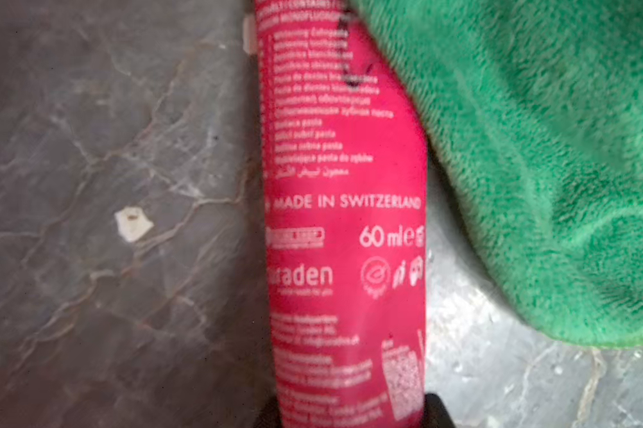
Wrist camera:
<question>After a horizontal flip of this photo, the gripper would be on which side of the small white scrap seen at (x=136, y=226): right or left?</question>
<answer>left</answer>
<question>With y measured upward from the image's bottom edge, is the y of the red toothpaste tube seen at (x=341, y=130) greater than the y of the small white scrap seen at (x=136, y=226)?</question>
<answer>yes</answer>
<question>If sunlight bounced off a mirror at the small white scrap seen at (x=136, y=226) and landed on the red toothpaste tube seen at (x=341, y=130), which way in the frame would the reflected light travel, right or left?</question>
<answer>right</answer>
